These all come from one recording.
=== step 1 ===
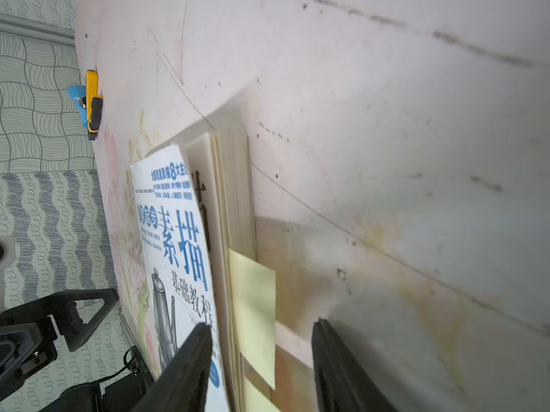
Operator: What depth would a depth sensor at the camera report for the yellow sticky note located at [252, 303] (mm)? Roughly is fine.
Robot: 105 millimeters
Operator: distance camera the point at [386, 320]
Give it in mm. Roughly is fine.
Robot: 82 millimeters
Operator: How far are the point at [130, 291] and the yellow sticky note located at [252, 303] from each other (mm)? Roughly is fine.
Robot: 475 millimeters
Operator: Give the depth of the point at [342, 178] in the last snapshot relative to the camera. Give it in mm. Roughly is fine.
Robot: 84 millimeters
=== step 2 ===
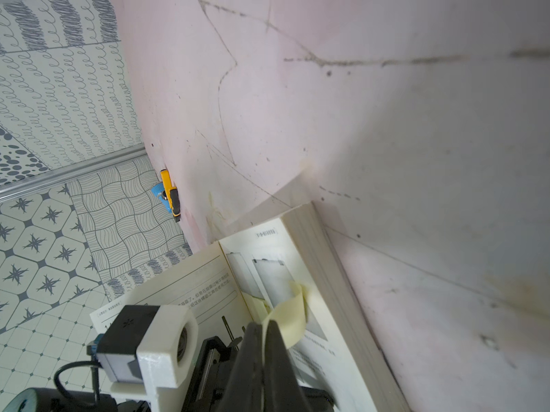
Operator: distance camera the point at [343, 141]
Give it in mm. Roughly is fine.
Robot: 89 millimeters
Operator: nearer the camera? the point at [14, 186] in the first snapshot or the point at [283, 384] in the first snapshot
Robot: the point at [283, 384] in the first snapshot
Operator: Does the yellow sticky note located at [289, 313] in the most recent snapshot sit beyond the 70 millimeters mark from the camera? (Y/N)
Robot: Y
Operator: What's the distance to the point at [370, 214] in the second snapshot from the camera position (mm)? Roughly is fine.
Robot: 93 millimeters
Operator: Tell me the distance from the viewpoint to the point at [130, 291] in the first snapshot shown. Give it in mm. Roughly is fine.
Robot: 461 millimeters
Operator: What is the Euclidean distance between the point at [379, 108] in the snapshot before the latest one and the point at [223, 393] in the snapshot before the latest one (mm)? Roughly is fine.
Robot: 148 millimeters
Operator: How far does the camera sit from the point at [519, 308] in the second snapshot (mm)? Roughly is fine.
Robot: 66 millimeters
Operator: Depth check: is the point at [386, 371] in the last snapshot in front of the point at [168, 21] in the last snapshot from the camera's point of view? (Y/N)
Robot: Y
